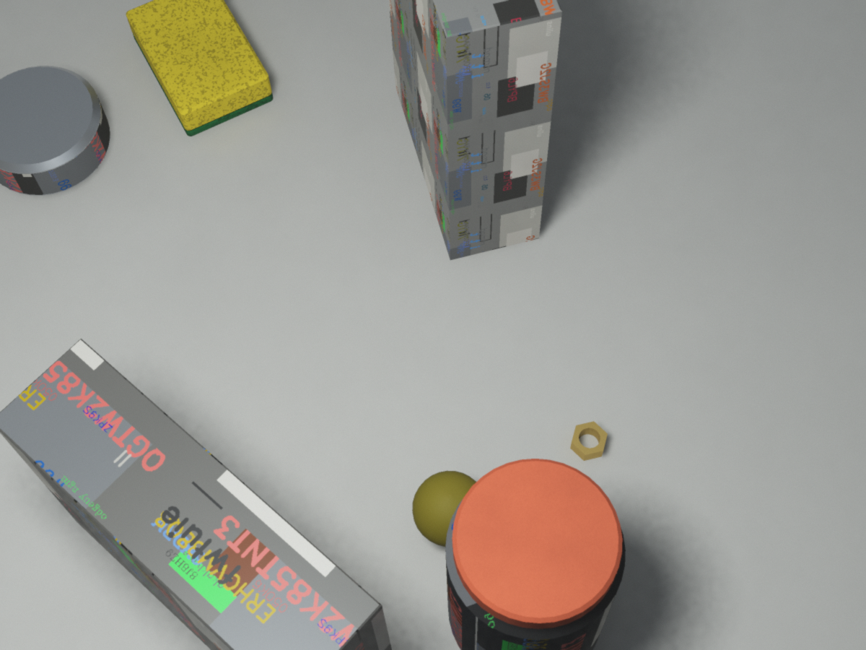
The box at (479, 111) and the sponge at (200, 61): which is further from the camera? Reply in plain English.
The sponge sits farther back.
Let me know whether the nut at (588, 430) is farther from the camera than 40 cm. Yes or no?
Yes
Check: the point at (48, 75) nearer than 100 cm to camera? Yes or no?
Yes
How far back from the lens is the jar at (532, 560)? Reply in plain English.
60.9 cm, roughly.
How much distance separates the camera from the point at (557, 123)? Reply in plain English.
It's 88.2 cm away.
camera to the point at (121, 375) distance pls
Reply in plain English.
That's 63.3 cm.
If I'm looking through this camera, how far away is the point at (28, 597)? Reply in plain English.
I'd say 74.6 cm.
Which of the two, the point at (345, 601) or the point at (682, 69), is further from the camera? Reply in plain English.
The point at (682, 69), by depth.
